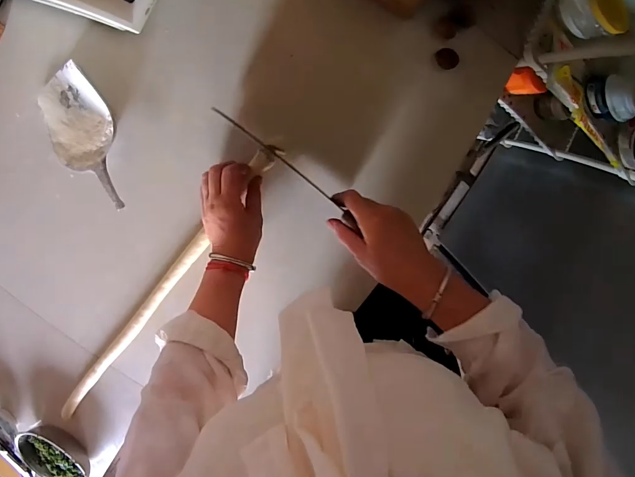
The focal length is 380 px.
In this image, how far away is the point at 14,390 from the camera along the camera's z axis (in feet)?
2.174

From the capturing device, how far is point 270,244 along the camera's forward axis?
498 millimetres

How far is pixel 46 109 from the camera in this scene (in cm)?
45.3

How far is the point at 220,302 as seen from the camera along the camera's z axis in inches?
17.37

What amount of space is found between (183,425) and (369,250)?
0.822 ft

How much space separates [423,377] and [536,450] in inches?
4.25

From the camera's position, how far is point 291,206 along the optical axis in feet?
1.656

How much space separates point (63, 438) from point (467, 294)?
95.0cm

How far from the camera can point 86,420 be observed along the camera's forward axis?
67.1 cm

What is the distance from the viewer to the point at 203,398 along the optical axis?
35.5 centimetres

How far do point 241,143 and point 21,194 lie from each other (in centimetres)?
40.0

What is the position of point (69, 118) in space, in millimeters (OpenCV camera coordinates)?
(-363, -191, 470)

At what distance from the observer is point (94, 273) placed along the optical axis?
537mm

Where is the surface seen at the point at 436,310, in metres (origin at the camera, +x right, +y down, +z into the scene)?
(0.127, 0.072, 0.385)

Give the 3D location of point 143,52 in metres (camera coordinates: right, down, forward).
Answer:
(-0.224, -0.264, 0.445)

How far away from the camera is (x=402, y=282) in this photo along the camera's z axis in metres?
0.400
